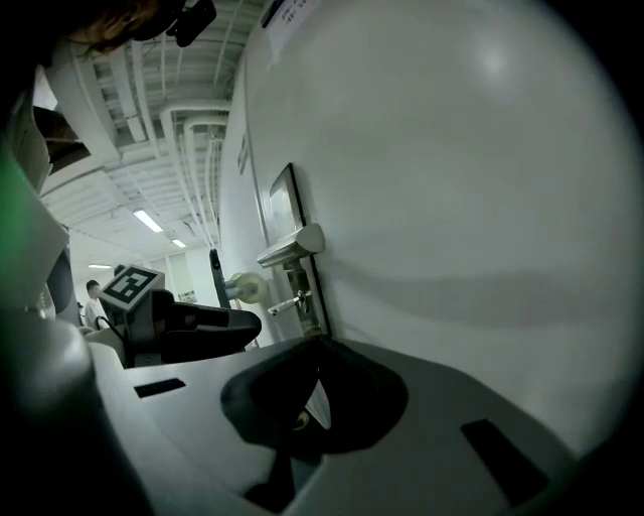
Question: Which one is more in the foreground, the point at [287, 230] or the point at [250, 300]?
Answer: the point at [287, 230]

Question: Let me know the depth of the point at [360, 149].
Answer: about 0.111 metres

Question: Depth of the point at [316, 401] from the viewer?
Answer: about 0.364 metres

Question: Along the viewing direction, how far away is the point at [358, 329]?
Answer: about 0.164 metres

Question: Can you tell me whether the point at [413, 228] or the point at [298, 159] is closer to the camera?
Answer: the point at [413, 228]

